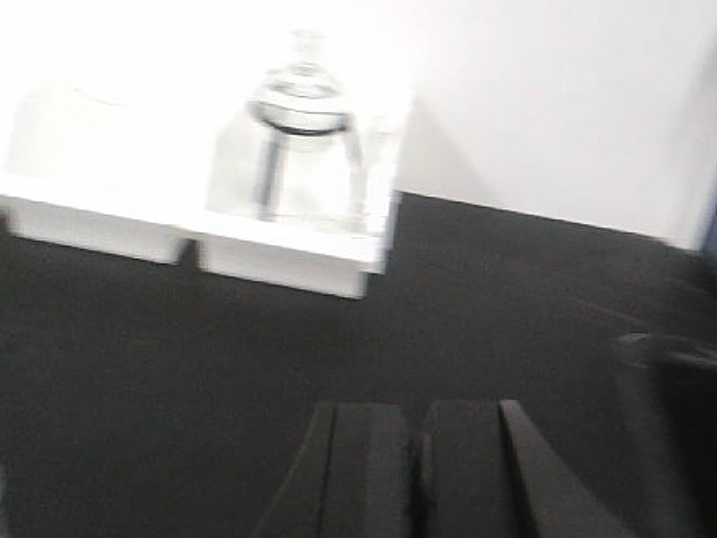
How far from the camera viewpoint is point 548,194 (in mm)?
810

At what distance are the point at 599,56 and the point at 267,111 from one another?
0.316m

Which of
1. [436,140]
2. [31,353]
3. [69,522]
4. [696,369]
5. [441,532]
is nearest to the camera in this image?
[441,532]

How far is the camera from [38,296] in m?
0.615

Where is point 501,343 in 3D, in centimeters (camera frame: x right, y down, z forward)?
(11.4, 6.0, 63.5)

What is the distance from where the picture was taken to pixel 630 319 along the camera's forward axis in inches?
26.96

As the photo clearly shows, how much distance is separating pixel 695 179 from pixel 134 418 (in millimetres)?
565

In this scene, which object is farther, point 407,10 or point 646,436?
point 407,10

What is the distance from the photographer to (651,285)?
734 mm

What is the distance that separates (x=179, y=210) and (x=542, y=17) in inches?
14.48

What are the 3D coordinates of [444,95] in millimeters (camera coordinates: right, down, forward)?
(83, -169, 771)

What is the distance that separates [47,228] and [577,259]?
46.9 centimetres

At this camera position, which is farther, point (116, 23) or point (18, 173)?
point (116, 23)

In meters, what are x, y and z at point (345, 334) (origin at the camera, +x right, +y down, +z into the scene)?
(-0.010, 0.050, 0.620)

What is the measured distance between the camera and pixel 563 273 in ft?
2.418

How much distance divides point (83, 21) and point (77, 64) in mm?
77

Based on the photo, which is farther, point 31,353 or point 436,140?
point 436,140

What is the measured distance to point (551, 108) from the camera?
0.762m

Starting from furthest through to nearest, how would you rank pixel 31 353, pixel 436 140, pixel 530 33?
pixel 436 140 → pixel 530 33 → pixel 31 353

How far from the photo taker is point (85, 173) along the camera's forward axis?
684mm

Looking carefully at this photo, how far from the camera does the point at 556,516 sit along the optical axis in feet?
0.283

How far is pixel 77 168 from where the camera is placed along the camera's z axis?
68.6cm

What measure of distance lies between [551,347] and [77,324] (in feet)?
1.176
